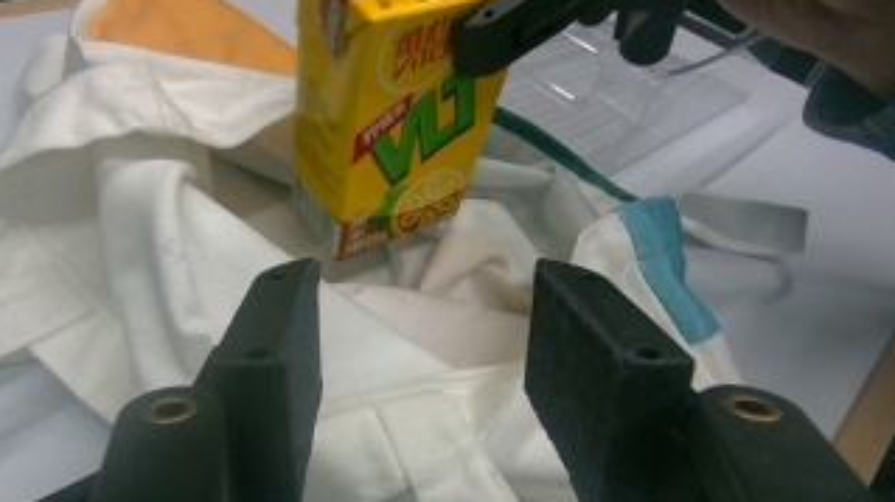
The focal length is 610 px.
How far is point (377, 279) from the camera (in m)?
0.291
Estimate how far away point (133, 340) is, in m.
0.191
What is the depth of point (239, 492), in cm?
8.1
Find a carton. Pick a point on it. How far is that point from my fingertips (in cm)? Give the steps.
Where the fingertips would meet: pixel (414, 301), depth ≈ 10.8 cm
Carton: pixel (388, 119), depth ≈ 20.9 cm
Ahead = object depth - fingertip depth = 20.9 - 10.8 = 10.1 cm
Right of the fingertips ≈ -0.4 cm
Down from the fingertips ≈ -6.7 cm
Straight-line distance = √(ahead² + right² + down²) = √(10.1² + (-0.4)² + (-6.7)²) = 12.1 cm
